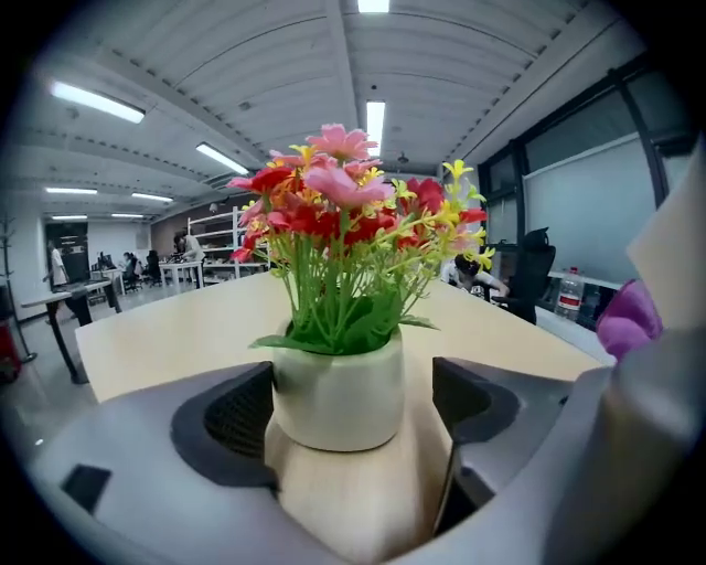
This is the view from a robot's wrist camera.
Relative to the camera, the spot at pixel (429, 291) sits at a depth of 56 cm.
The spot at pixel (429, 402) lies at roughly 14 cm from the camera.
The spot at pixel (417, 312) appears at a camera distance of 38 cm.
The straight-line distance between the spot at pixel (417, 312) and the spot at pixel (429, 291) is 22 cm.
